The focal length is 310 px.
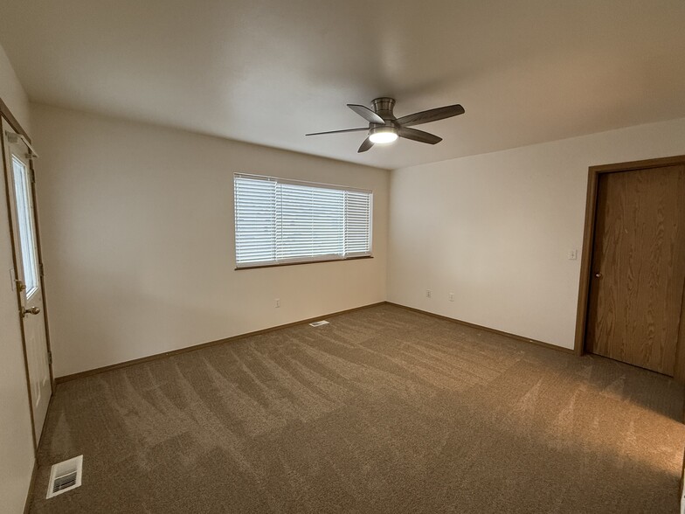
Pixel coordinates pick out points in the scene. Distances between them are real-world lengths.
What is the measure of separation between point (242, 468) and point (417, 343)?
101 inches

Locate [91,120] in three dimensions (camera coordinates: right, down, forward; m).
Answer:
(-2.37, -1.29, 2.89)

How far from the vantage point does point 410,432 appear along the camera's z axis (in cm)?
225

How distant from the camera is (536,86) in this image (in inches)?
89.4

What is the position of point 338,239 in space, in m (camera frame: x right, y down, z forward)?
(-0.07, -0.28, 5.09)

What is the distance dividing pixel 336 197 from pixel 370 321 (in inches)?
80.5

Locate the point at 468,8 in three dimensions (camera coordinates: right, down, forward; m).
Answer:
(0.61, -1.20, 1.48)

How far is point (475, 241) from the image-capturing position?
449cm

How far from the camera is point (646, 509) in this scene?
1.65 meters

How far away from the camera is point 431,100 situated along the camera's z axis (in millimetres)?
2520

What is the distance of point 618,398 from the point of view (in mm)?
2740

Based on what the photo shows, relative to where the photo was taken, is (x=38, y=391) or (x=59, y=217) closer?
(x=38, y=391)

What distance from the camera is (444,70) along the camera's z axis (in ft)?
6.75

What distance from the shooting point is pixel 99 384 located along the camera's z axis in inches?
113

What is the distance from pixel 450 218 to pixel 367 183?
1527 mm

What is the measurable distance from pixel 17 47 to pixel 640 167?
5172 mm

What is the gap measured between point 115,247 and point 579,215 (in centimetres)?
504

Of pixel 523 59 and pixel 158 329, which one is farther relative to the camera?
pixel 158 329

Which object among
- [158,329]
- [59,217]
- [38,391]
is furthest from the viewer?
[158,329]

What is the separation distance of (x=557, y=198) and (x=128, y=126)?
481 centimetres

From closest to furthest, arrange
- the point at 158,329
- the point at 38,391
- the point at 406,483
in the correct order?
the point at 406,483 → the point at 38,391 → the point at 158,329

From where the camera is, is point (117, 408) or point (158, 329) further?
point (158, 329)

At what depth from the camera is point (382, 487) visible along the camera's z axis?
5.81 ft
